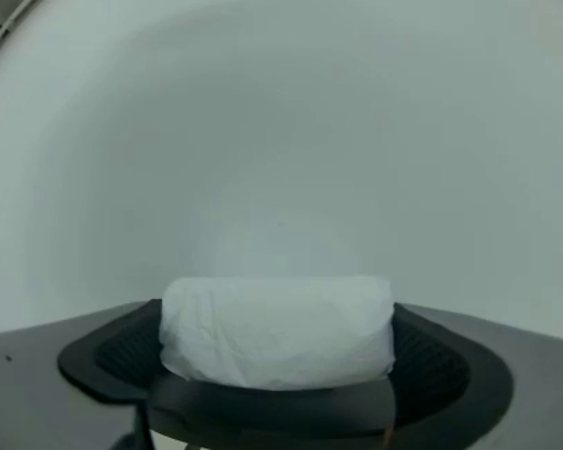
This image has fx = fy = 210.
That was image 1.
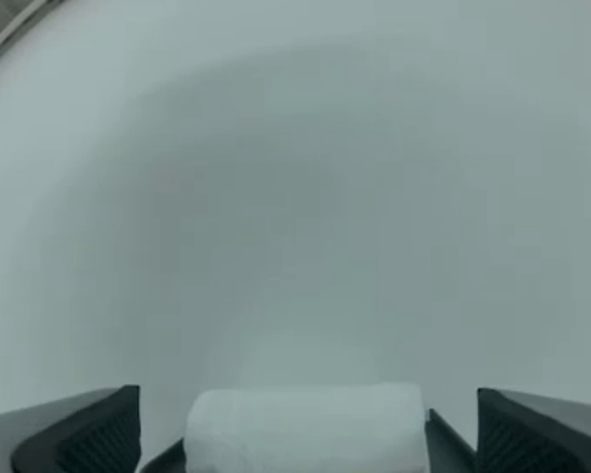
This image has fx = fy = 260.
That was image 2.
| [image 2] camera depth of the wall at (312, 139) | 25 centimeters |
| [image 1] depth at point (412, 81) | 17 centimeters |
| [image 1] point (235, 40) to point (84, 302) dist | 37 centimeters |
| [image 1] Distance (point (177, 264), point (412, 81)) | 30 centimeters |
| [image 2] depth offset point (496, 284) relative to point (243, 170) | -7 centimeters |
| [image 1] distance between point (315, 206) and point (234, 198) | 7 centimeters |
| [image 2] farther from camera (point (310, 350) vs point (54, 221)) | point (54, 221) |
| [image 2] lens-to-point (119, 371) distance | 20 centimeters |
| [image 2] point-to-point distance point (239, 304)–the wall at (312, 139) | 17 centimeters |
